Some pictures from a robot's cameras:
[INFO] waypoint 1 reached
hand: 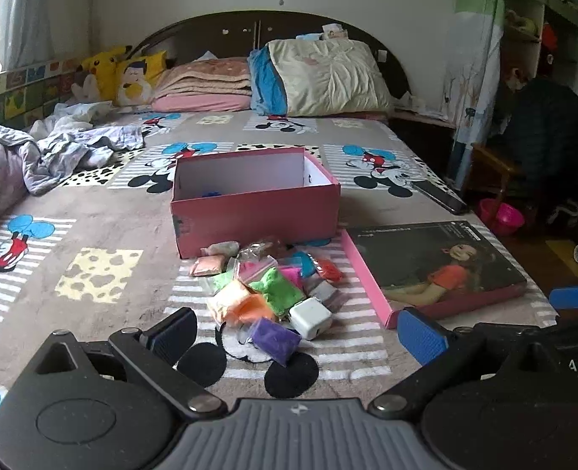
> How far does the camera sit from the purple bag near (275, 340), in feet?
1.2
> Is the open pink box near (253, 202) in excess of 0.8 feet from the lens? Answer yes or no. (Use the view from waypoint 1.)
Yes.
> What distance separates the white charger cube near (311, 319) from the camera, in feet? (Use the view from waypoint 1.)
1.3
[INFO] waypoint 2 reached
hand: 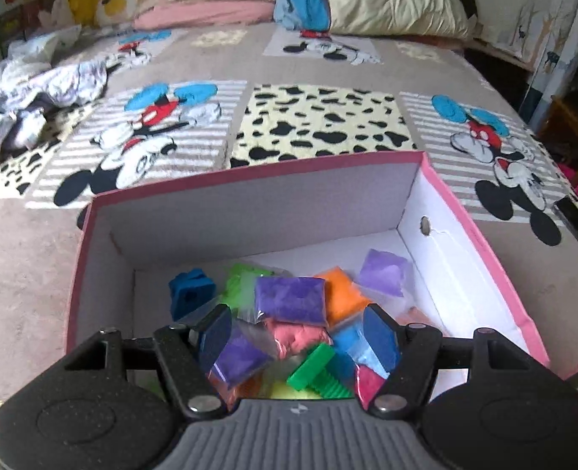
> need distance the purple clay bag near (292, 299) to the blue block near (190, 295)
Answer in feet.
0.3
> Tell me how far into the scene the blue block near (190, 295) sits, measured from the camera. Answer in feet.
0.8
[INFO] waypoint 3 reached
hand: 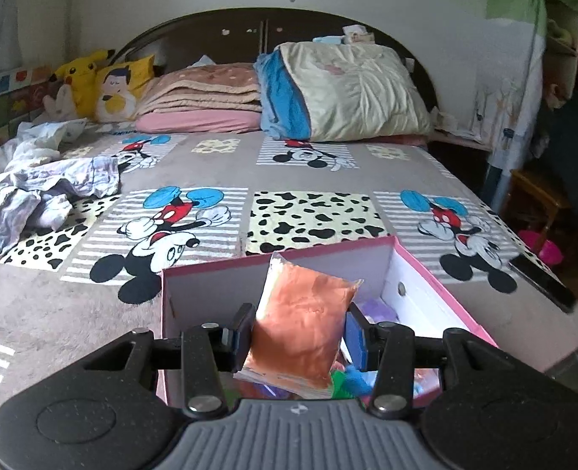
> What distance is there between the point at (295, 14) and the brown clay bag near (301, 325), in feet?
5.6
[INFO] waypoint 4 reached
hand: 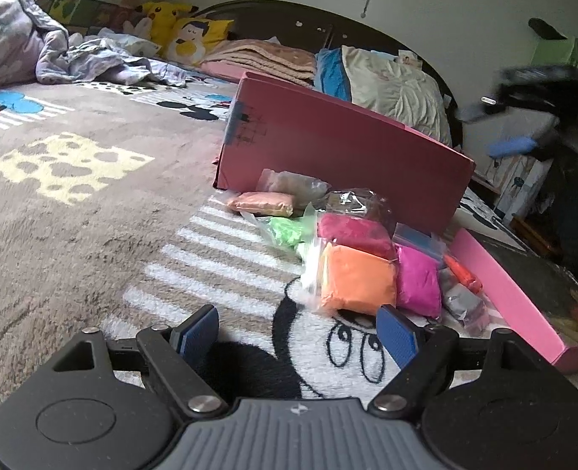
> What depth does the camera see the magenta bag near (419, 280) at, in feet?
0.7
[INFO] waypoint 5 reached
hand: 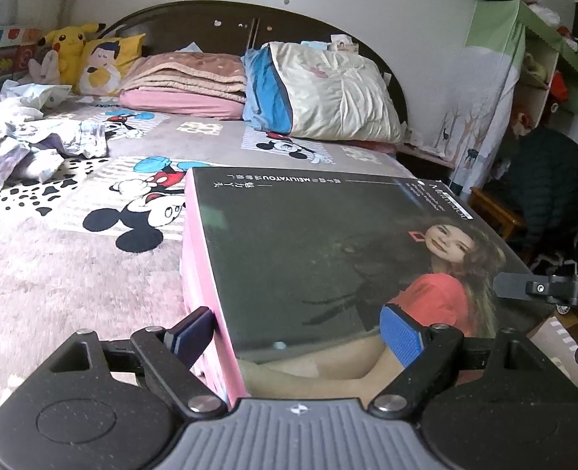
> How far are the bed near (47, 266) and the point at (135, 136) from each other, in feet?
2.0
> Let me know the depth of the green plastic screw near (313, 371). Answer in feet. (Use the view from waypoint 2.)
0.7
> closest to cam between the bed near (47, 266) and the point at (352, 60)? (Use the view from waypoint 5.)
bed near (47, 266)
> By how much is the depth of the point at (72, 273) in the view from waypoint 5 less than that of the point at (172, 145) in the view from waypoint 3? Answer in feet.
2.2
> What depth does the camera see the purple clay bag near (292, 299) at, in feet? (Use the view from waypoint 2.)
0.8
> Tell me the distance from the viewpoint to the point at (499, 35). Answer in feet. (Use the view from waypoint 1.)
4.2
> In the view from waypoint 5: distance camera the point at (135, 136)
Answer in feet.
2.7
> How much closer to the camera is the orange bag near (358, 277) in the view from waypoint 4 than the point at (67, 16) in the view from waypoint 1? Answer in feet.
3.5
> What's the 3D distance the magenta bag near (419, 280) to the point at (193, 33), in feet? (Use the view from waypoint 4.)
6.0
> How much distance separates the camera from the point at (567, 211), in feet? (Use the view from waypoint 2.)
1.2
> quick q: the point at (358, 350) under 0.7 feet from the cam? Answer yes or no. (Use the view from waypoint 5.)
Yes.
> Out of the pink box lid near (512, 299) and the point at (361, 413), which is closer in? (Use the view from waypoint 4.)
point at (361, 413)
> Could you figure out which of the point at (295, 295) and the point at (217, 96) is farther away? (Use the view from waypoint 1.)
point at (217, 96)
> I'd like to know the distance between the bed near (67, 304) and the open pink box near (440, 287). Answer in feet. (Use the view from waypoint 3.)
1.6
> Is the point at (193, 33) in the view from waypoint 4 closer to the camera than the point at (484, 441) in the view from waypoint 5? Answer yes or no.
No.
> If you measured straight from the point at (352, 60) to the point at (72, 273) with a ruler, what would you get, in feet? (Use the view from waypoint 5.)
4.9
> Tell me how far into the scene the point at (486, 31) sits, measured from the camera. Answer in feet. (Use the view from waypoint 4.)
4.8
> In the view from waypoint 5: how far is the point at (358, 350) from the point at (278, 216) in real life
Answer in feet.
0.3
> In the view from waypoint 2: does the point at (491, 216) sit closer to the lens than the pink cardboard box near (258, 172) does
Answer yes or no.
No.
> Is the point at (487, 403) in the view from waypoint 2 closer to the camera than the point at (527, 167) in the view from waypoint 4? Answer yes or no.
Yes.
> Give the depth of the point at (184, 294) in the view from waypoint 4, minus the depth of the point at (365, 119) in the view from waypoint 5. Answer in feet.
-3.4
